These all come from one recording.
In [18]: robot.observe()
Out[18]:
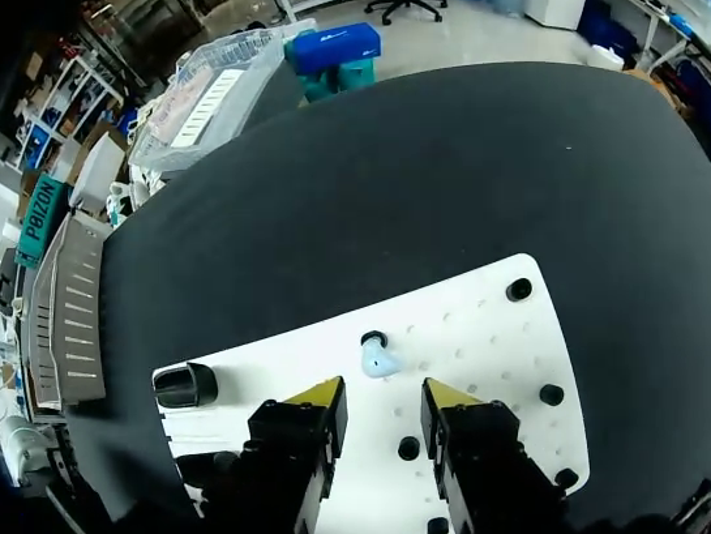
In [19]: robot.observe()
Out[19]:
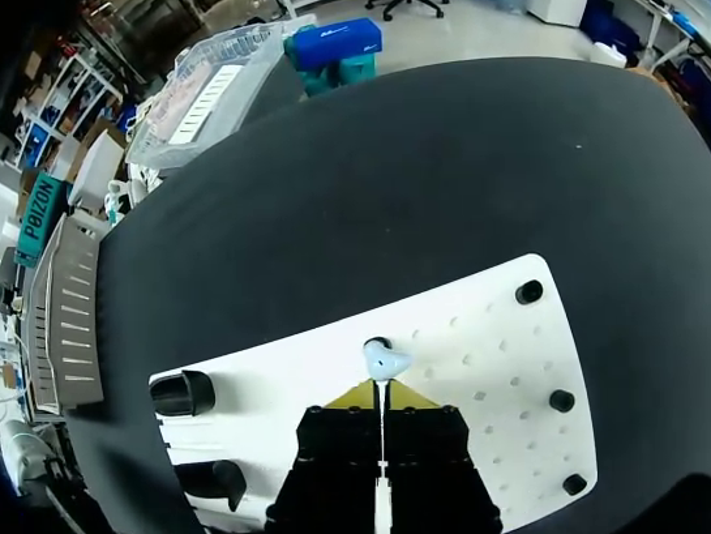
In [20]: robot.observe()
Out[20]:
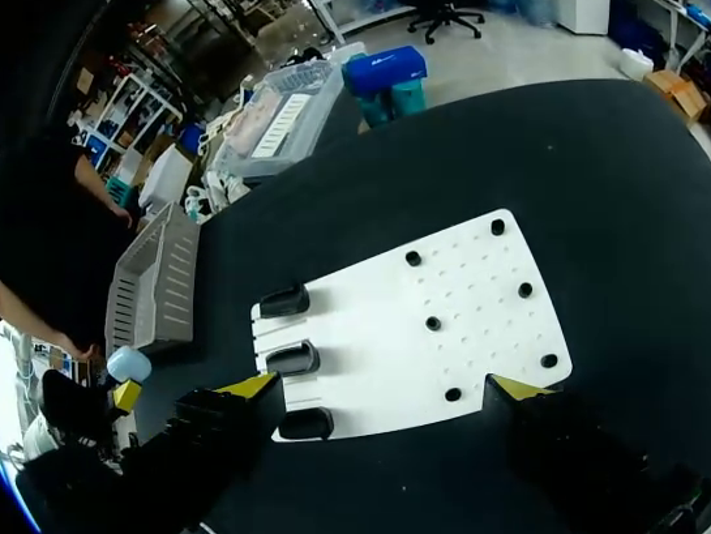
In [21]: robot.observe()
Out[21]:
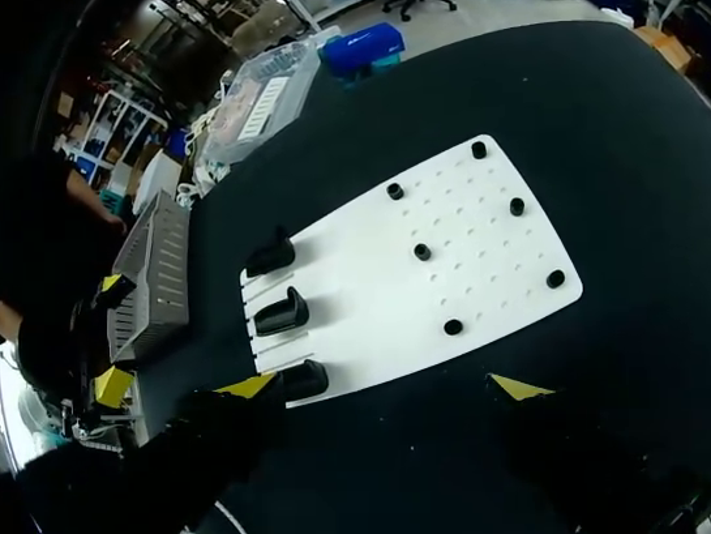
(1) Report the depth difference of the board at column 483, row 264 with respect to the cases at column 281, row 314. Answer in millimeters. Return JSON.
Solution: {"answer_mm": -40}
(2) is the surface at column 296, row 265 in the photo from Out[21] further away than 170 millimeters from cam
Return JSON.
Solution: {"answer": true}
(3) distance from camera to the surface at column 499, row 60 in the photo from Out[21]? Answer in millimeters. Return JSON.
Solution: {"answer_mm": 221}
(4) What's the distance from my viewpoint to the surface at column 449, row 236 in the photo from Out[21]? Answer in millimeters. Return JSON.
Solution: {"answer_mm": 199}
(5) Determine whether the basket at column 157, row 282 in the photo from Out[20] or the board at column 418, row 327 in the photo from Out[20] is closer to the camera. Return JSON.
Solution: {"answer": "board"}
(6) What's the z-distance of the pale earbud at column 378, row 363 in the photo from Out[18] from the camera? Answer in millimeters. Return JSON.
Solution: {"answer_mm": 108}
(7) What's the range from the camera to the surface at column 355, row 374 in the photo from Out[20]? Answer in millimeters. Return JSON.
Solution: {"answer_mm": 233}
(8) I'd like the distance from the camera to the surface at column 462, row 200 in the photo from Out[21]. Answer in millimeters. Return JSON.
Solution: {"answer_mm": 201}
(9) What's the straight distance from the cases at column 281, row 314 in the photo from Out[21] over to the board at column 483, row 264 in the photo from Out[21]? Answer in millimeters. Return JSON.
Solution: {"answer_mm": 164}
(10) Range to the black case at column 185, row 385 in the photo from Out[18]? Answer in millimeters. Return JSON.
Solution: {"answer_mm": 137}
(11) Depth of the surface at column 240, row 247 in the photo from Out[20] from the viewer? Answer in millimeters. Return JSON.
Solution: {"answer_mm": 373}
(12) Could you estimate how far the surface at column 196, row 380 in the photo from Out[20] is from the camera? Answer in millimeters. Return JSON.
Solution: {"answer_mm": 338}
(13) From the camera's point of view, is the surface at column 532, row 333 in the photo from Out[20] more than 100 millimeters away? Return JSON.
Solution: {"answer": true}
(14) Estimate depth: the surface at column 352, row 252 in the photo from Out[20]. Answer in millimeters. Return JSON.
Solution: {"answer_mm": 284}
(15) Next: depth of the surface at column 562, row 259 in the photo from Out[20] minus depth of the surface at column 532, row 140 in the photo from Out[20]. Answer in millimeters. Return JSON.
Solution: {"answer_mm": -46}
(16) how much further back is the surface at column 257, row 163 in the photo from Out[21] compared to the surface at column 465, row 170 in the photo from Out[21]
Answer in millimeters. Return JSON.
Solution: {"answer_mm": 157}
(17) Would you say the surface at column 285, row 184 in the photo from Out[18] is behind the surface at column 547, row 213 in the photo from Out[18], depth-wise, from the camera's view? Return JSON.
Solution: {"answer": true}
